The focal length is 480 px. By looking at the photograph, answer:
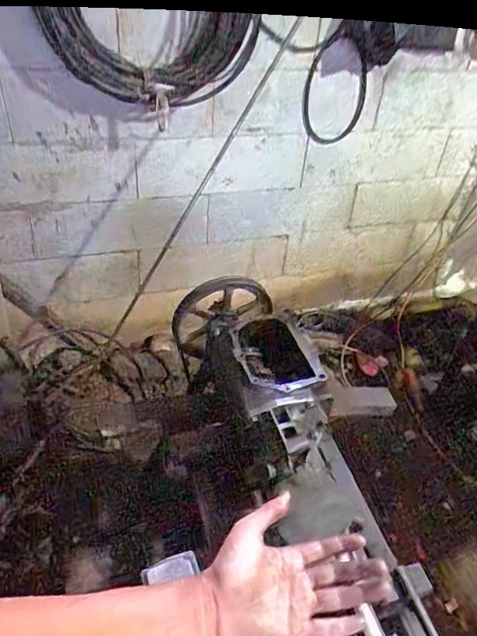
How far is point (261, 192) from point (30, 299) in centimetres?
89.4

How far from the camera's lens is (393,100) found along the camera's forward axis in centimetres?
159.6

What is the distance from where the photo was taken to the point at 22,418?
5.529 feet

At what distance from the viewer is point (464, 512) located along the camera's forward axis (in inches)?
59.66

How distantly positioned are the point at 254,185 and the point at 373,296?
861 millimetres

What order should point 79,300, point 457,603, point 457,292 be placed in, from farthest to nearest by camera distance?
point 457,292, point 79,300, point 457,603

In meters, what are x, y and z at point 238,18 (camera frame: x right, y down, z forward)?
(0.001, -0.787, 1.260)

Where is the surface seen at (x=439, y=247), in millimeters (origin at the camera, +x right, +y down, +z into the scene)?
(869, -306, 2078)

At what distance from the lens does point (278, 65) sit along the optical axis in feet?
4.21

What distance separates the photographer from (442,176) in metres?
1.86

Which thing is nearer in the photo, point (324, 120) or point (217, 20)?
point (217, 20)

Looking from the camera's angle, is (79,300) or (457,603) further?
(79,300)

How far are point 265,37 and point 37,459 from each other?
4.261 feet

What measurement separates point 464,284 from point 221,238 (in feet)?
3.98

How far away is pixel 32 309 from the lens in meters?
1.73

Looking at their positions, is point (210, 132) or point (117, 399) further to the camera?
point (117, 399)

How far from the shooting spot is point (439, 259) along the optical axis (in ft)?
6.90

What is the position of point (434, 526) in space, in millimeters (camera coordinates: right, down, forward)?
(619, 658, 1515)

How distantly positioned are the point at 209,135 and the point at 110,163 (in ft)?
1.01

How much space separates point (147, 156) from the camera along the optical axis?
1383 mm

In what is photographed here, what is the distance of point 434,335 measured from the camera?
203.7 cm

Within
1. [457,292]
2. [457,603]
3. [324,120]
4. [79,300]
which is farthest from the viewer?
[457,292]

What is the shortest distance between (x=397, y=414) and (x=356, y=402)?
850 millimetres
